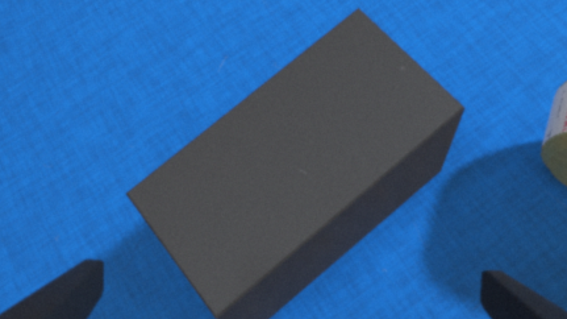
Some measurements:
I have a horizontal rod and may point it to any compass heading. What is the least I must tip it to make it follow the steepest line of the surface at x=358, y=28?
Approx. 0°.
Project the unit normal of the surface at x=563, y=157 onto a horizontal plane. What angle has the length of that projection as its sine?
Approx. 90°.
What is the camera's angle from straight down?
Approx. 19°.
